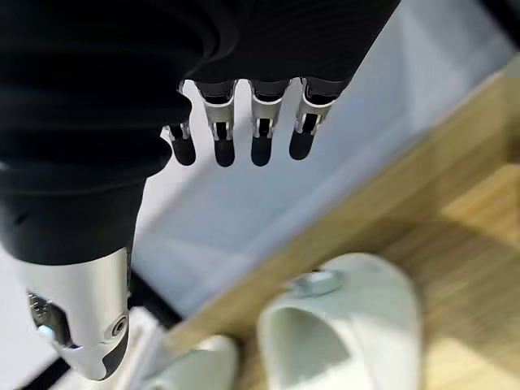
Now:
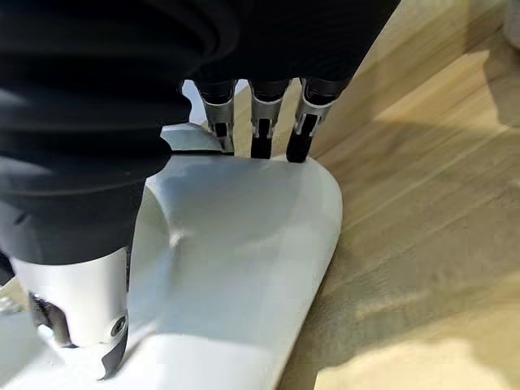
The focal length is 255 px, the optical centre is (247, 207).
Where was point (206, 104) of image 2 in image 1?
on the gripper
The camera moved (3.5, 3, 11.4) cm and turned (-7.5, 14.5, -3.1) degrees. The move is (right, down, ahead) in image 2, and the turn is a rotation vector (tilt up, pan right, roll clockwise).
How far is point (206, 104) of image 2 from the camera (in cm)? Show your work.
Same point in image 1: it moves with the camera, so can't triangulate
Depth by eye: about 12.9 cm
